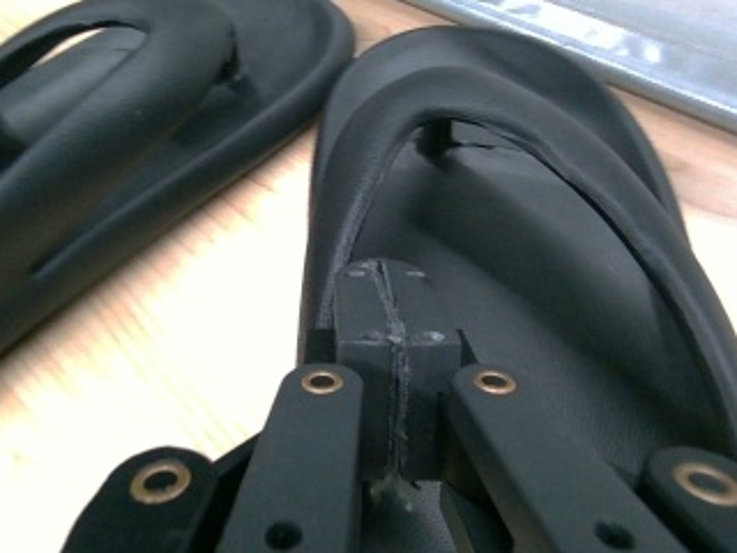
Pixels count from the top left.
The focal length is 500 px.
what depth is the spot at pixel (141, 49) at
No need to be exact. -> Estimated at 151 mm.
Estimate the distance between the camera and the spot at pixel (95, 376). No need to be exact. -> Depth: 165 mm.
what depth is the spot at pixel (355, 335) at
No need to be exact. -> The depth is 80 mm.
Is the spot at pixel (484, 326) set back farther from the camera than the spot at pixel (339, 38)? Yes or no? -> No
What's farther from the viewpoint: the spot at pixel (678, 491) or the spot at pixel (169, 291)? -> The spot at pixel (169, 291) sits farther back.
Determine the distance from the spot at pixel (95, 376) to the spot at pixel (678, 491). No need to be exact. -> Approximately 168 mm.
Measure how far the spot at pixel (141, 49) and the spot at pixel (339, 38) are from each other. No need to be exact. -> Somewhere around 88 mm.
